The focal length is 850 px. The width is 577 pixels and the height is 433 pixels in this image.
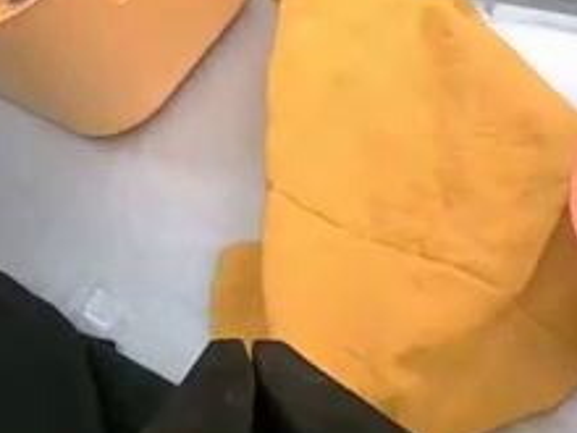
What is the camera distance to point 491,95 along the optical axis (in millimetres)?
362

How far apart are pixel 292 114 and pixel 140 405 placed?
153 mm

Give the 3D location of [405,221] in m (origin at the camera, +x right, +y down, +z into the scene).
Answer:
(0.045, 0.002, 0.347)

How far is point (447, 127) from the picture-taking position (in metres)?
0.364

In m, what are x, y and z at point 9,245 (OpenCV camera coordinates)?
(-0.167, 0.017, 0.491)

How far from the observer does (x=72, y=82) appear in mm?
457

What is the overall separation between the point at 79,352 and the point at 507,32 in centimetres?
26.1

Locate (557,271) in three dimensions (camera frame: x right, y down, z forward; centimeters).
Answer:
(9.4, 2.0, 31.9)

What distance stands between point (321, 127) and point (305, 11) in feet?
0.309

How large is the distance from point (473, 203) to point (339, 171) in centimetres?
6.2

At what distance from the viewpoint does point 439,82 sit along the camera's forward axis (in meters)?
0.381

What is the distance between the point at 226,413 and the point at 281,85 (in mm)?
357

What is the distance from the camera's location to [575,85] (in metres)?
0.406

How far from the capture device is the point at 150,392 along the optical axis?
0.385 metres

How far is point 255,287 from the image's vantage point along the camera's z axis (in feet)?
1.326

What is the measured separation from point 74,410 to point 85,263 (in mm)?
103

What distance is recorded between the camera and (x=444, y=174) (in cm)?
35.2

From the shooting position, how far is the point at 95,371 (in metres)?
0.396
